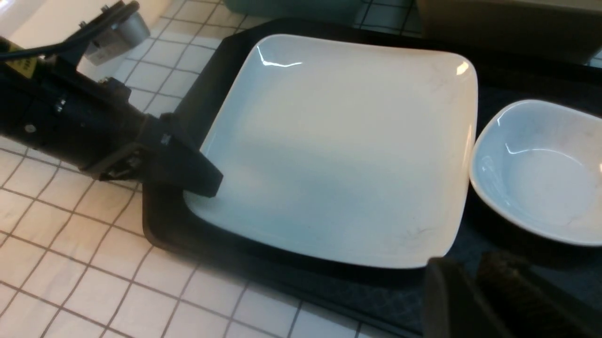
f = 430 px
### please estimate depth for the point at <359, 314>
Roughly 33.2 cm.

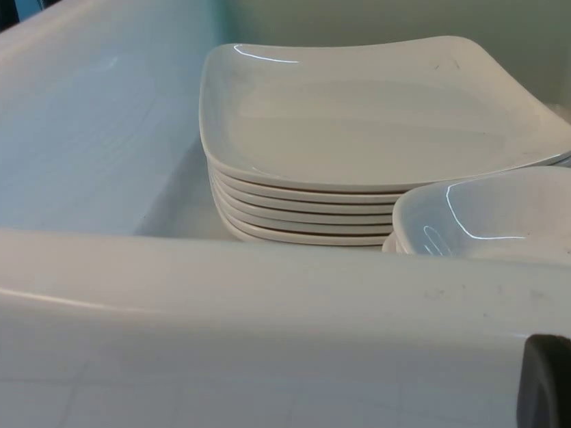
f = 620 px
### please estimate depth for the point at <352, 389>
Roughly 14.2 cm.

